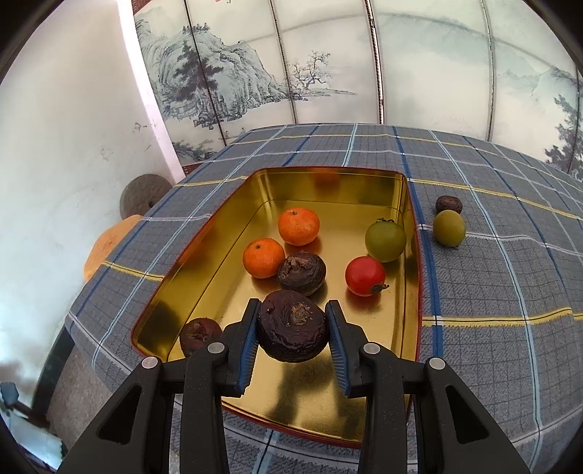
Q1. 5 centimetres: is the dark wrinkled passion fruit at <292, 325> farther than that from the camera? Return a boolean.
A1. True

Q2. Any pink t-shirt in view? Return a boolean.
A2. False

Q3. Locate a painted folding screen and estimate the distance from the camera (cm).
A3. <328, 62>, 71 centimetres

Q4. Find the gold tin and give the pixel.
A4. <175, 277>

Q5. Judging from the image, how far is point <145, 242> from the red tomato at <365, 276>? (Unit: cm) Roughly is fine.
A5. 31

